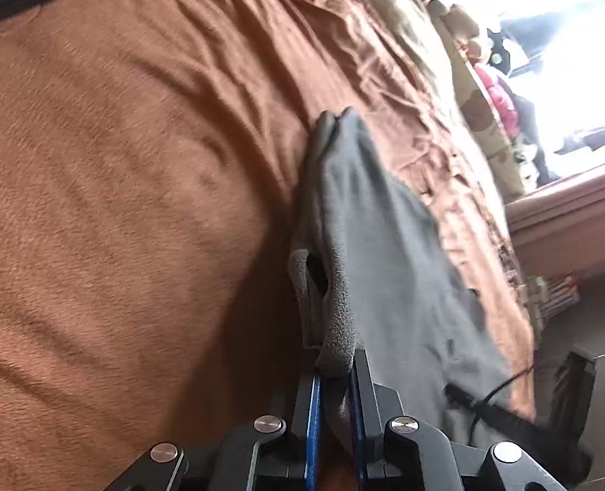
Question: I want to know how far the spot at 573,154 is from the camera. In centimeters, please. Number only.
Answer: 176.7

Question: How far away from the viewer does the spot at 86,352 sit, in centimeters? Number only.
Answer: 10.5

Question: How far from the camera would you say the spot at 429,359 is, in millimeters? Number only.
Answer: 300

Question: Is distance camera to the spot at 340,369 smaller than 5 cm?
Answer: no

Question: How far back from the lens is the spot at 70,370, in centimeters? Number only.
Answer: 9.7

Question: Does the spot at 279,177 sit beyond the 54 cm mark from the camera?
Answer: no

